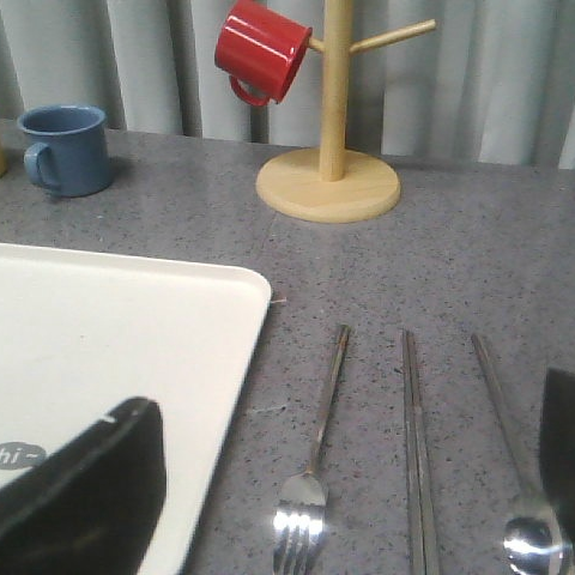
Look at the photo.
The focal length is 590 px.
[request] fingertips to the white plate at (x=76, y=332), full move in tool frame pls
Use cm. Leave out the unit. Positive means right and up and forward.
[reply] [-19.1, -11.1, 27.1]
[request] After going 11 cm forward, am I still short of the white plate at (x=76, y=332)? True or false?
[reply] True.
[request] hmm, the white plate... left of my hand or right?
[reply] left
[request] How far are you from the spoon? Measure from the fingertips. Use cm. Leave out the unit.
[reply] 23.3
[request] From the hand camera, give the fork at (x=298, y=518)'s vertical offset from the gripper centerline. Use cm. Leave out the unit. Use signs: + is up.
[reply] -15.3
